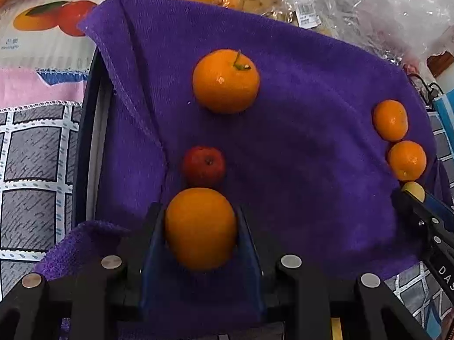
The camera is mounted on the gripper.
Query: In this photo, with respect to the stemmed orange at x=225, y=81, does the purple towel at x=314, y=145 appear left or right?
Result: right
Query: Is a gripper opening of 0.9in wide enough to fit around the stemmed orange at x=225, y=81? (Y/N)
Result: N
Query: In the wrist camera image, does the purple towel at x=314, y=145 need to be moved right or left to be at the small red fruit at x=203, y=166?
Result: left
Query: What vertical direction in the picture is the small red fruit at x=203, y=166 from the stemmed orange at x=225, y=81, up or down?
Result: down
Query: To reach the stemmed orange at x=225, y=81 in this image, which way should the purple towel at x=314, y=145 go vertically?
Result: up
